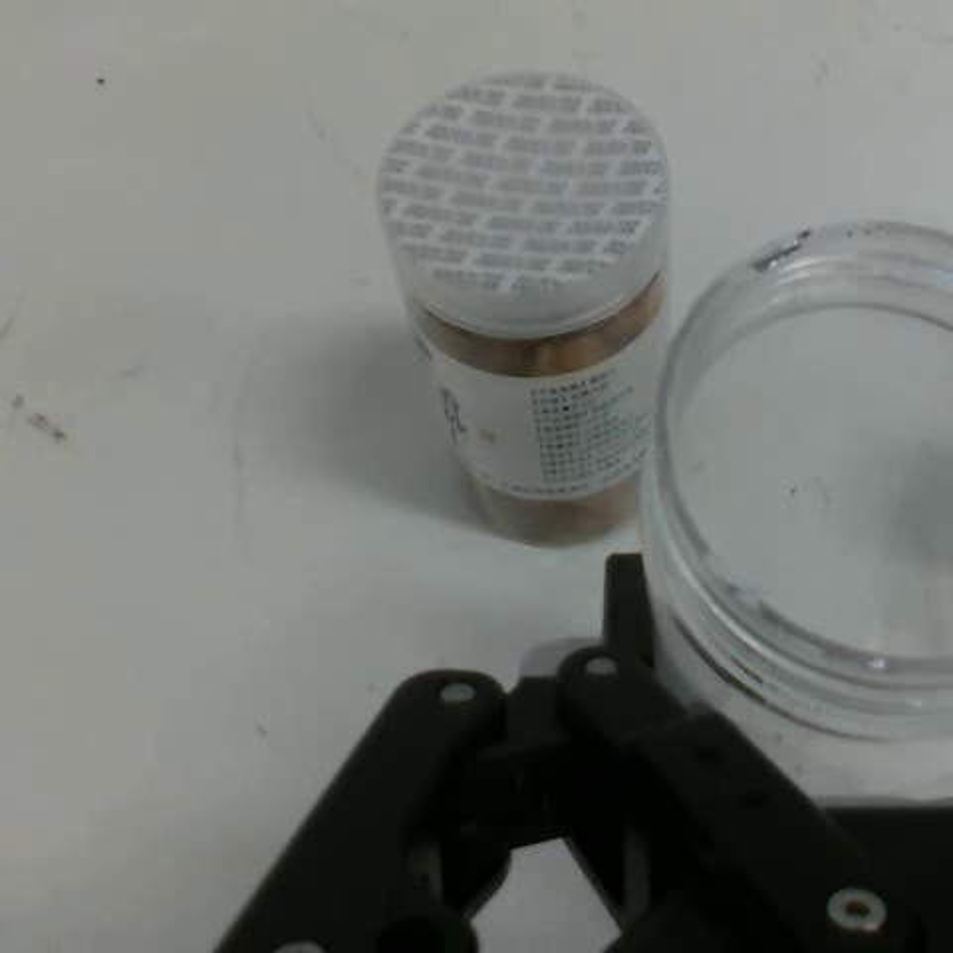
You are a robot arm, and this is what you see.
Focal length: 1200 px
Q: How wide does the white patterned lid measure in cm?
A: 6.1 centimeters
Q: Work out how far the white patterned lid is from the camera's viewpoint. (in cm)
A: 25.9 centimeters
